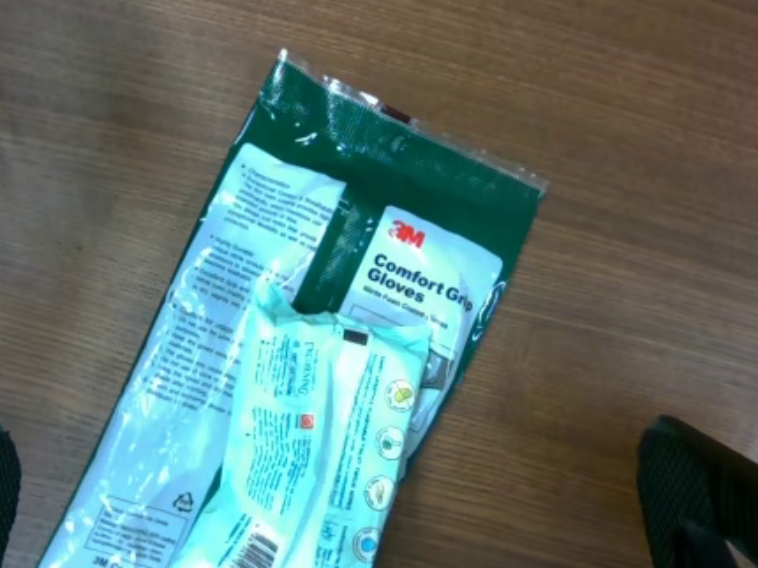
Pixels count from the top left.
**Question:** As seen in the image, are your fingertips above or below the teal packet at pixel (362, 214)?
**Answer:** below

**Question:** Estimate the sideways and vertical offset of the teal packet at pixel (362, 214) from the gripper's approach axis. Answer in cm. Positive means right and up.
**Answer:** 0.9, -2.9

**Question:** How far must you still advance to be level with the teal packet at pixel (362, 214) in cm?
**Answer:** 17.6

